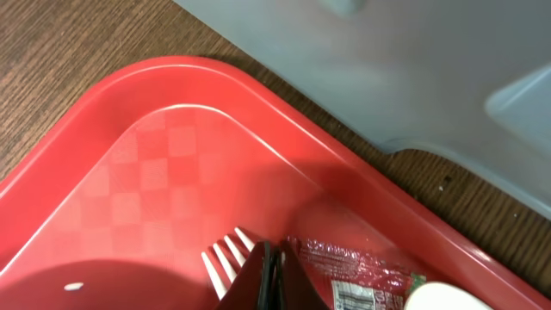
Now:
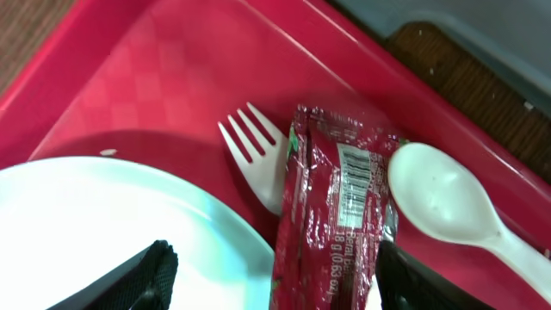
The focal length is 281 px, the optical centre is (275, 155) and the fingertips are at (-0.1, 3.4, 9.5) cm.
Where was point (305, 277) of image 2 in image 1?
out of view
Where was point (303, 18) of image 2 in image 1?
[294, 136]
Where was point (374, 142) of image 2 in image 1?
[381, 278]
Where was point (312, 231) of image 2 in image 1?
out of view
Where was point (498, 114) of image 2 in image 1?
[525, 235]
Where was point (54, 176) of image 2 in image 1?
out of view
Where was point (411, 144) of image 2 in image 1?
[430, 283]
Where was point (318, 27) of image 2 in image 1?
[310, 148]
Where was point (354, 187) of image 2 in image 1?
out of view
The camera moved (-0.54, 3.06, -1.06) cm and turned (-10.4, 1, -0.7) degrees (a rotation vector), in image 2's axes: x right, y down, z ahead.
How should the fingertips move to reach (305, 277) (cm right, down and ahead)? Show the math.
In image 1: out of view, so can't triangulate
Depth ≈ 9.8 cm
Right of the camera = (x − centre x) × depth / focal length = (305 − 275) × 9.8 / 281 = 1.0 cm
Down from the camera = (y − centre y) × depth / focal length = (277 − 155) × 9.8 / 281 = 4.3 cm
From the fingertips = (right, down, depth) − fingertips = (1.0, 4.3, 9.8) − (-0.1, 3.4, 9.5) = (1.1, 0.9, 0.3) cm
Between the fingers? yes
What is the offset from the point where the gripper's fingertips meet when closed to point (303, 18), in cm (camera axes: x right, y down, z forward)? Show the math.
In image 1: (294, 136)
Lens distortion: small
Without the rotation = (294, 136) rotated by (10.4, -1, 0.7) degrees = (290, 84)
Shift in y = 84 − 18 = 66 px
Pixels from centre = 84 − 155 = -71 px
Depth = (focal length × move down − pixels from centre × move ahead) / shift = (281 × 3.06 − (-71) × (-1.06)) / 66 = (859.86 − 75.26) / 66 = 784.6 / 66 = 11.9 cm
Right of the camera = (x − centre x) × depth / focal length = (303 − 275) × 11.9 / 281 = 1.2 cm
Down from the camera = (y − centre y) × depth / focal length = (18 − 155) × 11.9 / 281 = -5.8 cm
From the fingertips = (right, down, depth) − fingertips = (1.2, -5.8, 11.9) − (-0.1, 3.4, 9.5) = (1.3, -9.2, 2.4) cm
Between the fingers? no
